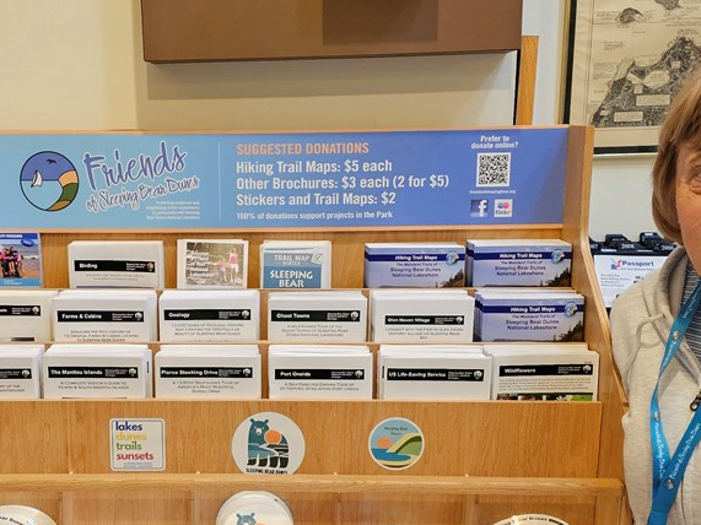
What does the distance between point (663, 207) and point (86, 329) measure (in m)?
0.96

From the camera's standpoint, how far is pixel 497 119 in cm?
195

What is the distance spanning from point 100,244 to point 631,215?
124cm

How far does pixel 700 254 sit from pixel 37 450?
109cm

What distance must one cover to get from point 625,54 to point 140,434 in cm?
139

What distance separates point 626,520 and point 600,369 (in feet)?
0.82

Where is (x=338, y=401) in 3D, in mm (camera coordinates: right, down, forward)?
(-22, 237, 1554)

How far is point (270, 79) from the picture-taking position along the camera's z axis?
75.9 inches

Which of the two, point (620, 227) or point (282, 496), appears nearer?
point (282, 496)

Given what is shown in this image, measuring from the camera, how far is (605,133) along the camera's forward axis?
221cm

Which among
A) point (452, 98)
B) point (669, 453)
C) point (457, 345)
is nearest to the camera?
point (669, 453)

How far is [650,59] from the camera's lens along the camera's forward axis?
2199 millimetres

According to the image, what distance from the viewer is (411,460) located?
1571 millimetres

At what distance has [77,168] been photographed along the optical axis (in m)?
1.75

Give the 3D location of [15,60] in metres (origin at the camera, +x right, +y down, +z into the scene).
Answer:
(-0.69, -0.41, 1.90)

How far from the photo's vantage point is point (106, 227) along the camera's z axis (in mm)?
1754

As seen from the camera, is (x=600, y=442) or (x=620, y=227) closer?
(x=600, y=442)

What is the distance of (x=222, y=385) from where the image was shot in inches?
60.9

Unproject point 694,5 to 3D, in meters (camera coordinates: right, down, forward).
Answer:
(0.74, -0.55, 2.19)

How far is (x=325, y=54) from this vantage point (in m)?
1.83

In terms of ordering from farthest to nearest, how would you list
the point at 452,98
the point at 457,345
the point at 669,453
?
the point at 452,98, the point at 457,345, the point at 669,453

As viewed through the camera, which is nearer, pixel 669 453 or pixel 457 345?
pixel 669 453

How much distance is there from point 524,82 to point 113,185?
844 millimetres
